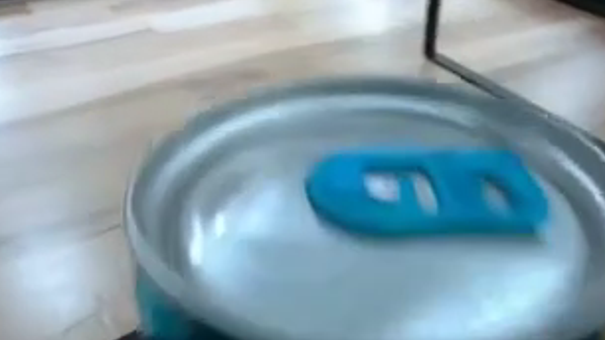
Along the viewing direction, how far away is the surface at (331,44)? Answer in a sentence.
Its depth is about 18.7 inches.
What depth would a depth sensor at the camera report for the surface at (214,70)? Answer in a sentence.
The surface at (214,70) sits about 17.0 inches away.
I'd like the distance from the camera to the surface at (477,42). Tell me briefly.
Looks like 18.9 inches.
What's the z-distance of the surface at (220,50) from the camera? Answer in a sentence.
It's about 18.2 inches away.
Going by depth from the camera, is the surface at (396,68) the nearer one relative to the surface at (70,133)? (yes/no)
no
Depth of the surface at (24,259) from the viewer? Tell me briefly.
About 10.6 inches from the camera.
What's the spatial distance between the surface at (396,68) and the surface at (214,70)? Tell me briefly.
Straight line: 4.7 inches.
